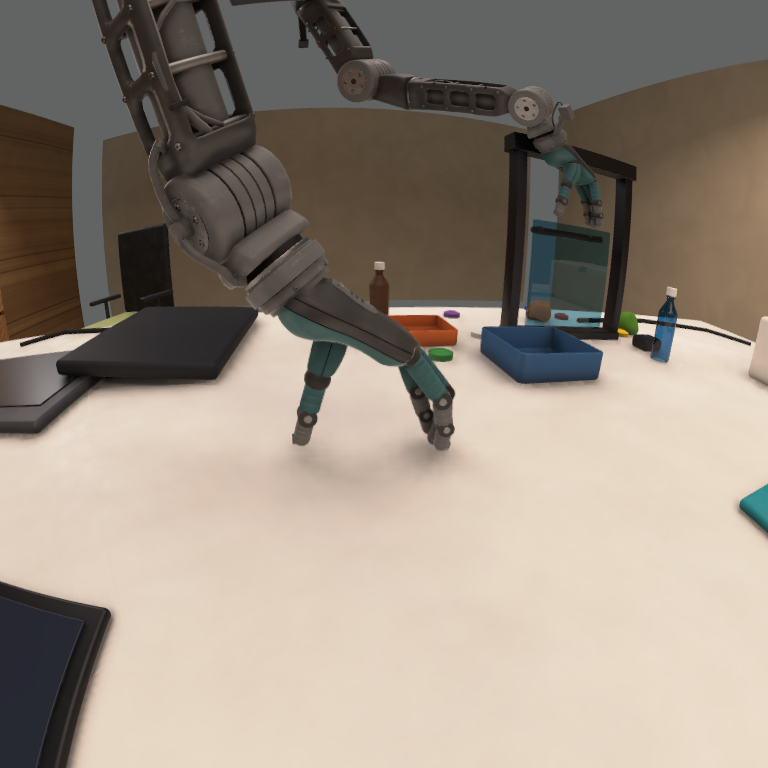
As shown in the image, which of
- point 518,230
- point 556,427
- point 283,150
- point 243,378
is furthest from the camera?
point 283,150

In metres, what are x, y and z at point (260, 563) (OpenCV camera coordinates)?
(-0.079, 0.114, 0.213)

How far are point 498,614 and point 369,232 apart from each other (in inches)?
206.03

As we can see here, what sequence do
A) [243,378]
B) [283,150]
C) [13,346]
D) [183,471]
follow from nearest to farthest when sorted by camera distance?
[183,471] → [243,378] → [13,346] → [283,150]

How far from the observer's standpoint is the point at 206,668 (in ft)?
0.46

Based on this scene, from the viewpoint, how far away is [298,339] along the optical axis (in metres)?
0.69

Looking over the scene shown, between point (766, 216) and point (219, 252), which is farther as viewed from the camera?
point (766, 216)

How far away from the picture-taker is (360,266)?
507.8cm

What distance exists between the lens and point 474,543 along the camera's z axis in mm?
234

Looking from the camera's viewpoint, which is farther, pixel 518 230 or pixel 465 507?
pixel 518 230

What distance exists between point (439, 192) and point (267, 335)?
496.9cm

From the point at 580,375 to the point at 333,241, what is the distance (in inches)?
192.58

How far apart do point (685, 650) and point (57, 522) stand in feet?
1.47

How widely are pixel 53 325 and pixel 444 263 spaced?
17.272 feet

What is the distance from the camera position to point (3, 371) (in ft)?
1.55

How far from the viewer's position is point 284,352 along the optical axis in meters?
0.61

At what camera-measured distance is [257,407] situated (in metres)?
0.42

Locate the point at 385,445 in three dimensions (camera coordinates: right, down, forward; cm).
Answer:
(0.1, 5.8, 35.1)

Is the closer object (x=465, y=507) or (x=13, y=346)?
(x=465, y=507)

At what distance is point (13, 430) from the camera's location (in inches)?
12.27

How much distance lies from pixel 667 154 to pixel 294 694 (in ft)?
13.40

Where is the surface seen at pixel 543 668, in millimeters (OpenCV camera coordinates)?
(82, 146, 142)

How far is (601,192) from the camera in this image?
335.6 cm
